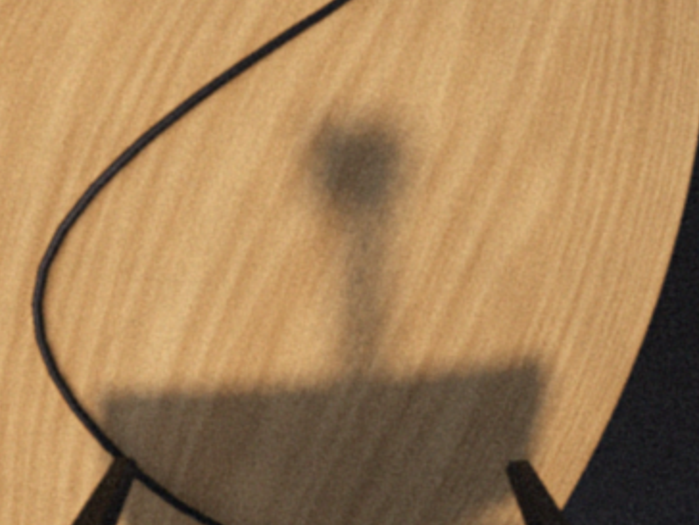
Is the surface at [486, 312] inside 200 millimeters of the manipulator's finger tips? Yes.
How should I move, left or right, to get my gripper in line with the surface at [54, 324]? Left.
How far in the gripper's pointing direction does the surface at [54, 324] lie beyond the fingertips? Approximately 3.2 centimeters.
